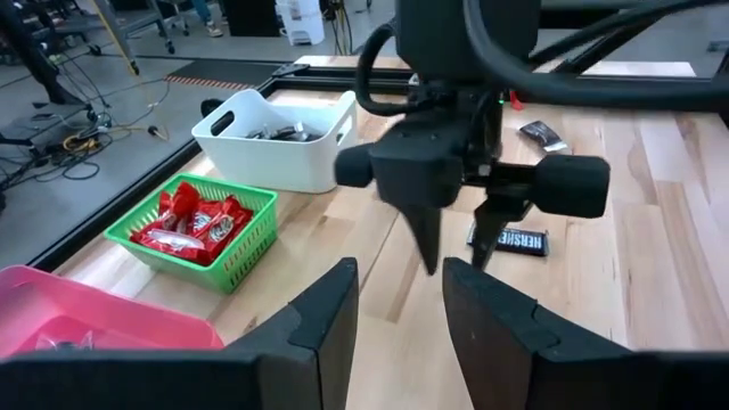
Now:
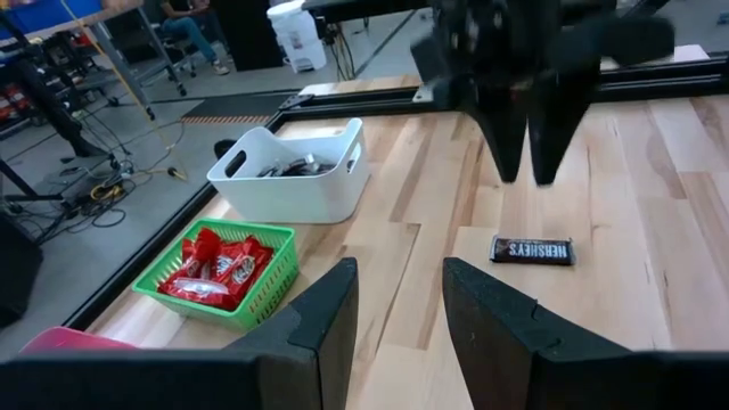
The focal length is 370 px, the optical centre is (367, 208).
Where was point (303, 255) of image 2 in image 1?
[283, 221]
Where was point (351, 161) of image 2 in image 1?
[340, 134]
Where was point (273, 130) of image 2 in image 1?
[264, 95]
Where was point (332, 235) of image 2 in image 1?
[313, 204]
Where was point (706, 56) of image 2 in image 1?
[694, 74]
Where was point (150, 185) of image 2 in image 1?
[128, 141]
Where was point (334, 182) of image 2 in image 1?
[321, 152]
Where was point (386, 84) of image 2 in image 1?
[383, 64]
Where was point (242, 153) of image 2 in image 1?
[230, 113]
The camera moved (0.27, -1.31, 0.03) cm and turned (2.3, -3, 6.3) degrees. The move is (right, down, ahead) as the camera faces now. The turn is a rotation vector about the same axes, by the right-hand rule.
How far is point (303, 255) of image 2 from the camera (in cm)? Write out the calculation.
Same point in image 1: (283, 221)
Lens distortion: small
Corrected for the turn = (283, 221) rotated by (-2.3, 3, -6.3) degrees = (306, 244)
Disparity in y = 244 - 255 = -11 px
Pixels from centre = 244 - 208 = 36 px
Depth = (focal length * move down - pixels from centre * move ahead) / disparity = (370 * (-1.31) - 36 * 0.03) / (-11) = (-484.7 - 1.08) / (-11) = -485.78 / (-11) = 44.2 cm
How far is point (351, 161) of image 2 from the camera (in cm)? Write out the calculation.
Same point in image 1: (340, 134)
Lens distortion: small
Corrected for the turn = (340, 134) rotated by (-2.3, 3, -6.3) degrees = (352, 152)
Disparity in y = 152 - 161 = -9 px, too small to triangulate
Depth by eye ≈ 49.1 cm
